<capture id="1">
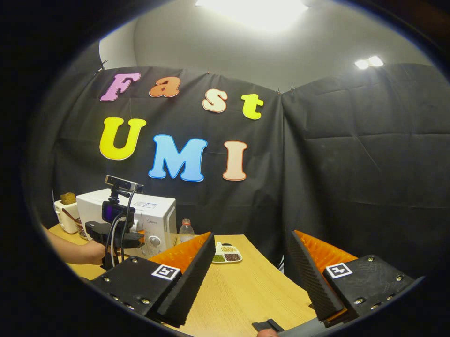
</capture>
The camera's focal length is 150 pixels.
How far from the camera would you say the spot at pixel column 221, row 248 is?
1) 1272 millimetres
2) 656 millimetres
2
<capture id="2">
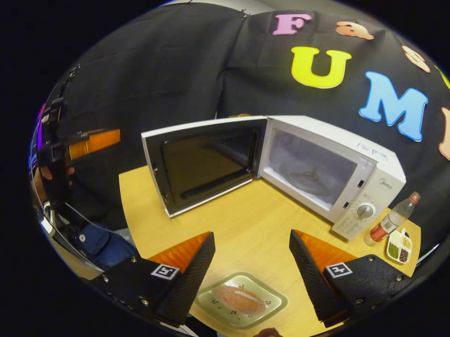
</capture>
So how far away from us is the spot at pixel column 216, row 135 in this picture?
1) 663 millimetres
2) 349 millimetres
2
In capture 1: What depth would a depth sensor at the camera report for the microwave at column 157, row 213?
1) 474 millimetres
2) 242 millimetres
1
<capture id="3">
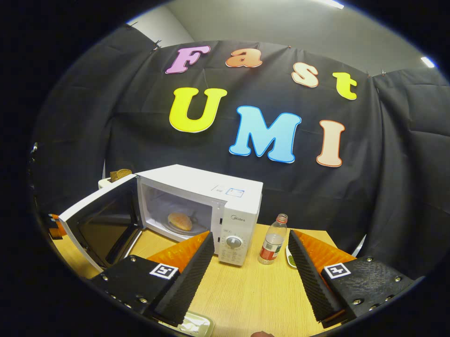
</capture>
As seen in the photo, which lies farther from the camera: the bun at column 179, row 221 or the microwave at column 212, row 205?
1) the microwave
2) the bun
2
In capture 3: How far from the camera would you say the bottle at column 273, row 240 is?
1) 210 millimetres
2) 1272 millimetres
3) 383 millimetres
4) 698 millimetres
3
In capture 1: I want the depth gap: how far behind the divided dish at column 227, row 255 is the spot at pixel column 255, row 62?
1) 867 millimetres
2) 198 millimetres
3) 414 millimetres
1
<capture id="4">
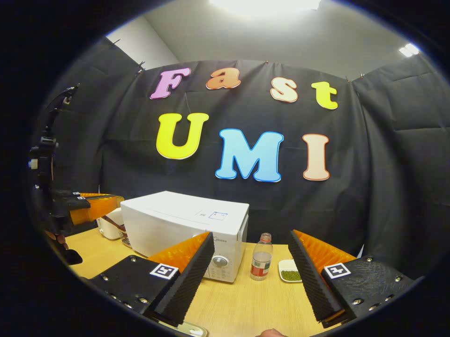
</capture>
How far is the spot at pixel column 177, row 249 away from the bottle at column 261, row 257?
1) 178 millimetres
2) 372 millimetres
2
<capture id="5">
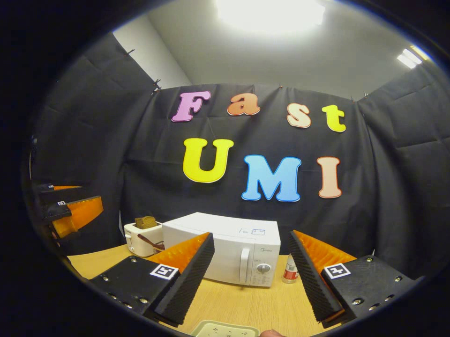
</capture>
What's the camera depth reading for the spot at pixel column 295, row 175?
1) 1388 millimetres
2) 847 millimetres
2
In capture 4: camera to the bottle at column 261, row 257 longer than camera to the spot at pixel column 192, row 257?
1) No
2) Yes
2
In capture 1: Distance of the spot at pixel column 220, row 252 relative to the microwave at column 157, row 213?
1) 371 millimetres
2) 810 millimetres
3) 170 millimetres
1
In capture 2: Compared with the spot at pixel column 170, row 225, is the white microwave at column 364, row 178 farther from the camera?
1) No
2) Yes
1
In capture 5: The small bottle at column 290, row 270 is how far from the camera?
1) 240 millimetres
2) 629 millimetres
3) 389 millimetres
3
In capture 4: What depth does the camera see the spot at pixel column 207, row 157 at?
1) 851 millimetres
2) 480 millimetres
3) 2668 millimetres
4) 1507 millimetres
1
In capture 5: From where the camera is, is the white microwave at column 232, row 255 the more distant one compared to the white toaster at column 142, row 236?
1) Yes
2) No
2
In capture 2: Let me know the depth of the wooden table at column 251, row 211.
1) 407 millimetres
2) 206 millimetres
1
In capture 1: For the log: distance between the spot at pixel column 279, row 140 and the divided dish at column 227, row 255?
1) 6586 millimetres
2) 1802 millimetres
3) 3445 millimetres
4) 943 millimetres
4
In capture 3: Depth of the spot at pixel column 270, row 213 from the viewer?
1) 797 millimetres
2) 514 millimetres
1
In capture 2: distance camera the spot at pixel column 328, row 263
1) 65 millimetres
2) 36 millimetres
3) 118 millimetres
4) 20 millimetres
1
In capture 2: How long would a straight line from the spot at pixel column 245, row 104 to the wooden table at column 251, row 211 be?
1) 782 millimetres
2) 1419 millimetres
1
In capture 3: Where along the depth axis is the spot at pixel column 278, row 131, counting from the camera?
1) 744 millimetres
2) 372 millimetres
1
